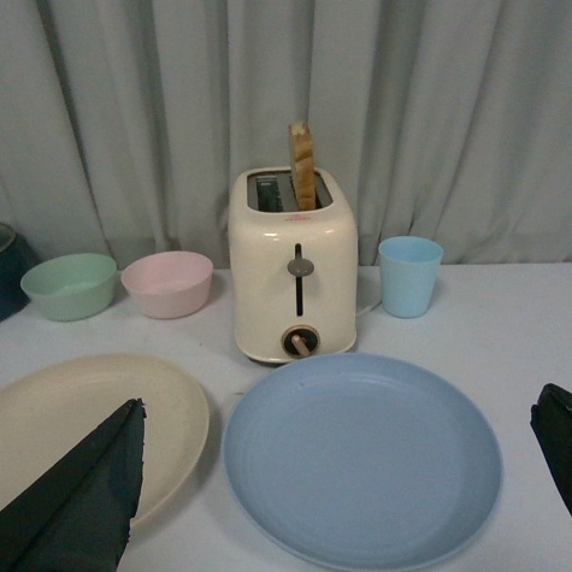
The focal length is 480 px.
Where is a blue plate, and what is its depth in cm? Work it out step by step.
Pixel: (361, 456)
Edge pixels: (225, 463), (501, 463)
Apparent span = 501 - 225 = 276 px
Real span ≈ 21.9 cm
Distance = focal length · real span / apparent span = 480 · 21.9 / 276 = 38.1 cm
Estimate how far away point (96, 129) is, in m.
0.608
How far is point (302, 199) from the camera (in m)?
0.509
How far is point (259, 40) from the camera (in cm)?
54.5
